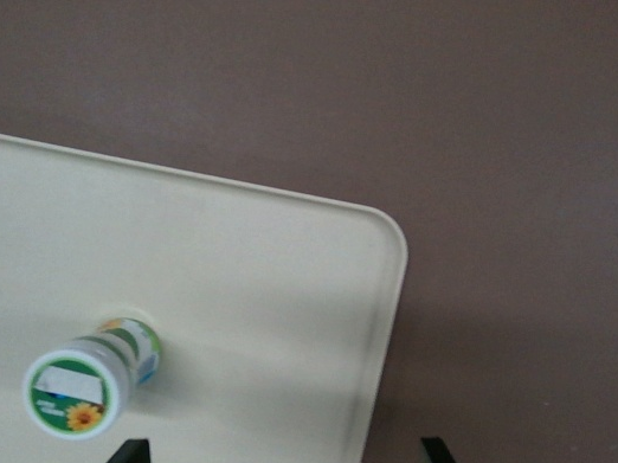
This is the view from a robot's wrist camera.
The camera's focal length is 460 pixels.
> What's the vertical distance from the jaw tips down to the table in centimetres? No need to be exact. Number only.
19
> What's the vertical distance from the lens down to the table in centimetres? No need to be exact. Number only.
33
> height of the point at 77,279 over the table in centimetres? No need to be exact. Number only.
0
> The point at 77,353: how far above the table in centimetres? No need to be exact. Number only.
9
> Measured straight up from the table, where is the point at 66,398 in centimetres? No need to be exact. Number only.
9
